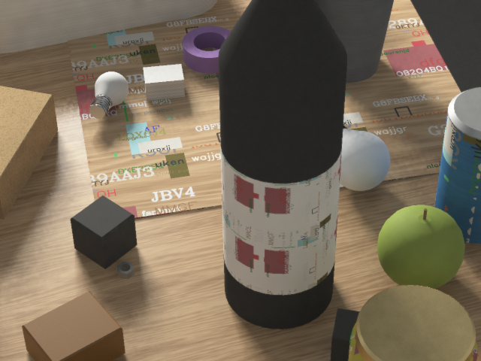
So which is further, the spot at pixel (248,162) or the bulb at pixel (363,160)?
the bulb at pixel (363,160)
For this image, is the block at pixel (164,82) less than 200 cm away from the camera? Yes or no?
yes
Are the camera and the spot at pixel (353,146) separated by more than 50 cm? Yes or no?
yes
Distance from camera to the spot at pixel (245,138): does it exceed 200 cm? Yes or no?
no
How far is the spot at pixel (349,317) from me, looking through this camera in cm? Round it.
91 cm
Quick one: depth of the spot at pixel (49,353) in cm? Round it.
89 cm
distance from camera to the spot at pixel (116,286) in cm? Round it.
98 cm
